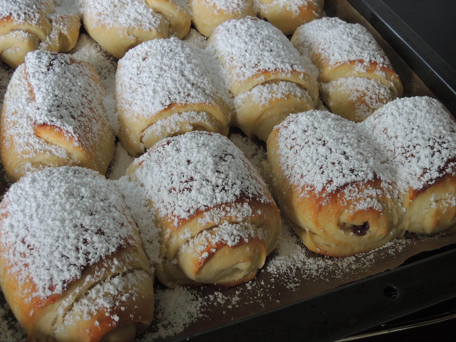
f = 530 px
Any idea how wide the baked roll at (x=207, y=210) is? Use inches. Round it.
Approx. 3 in.

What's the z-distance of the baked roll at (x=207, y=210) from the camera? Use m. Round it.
Approx. 0.27 m.

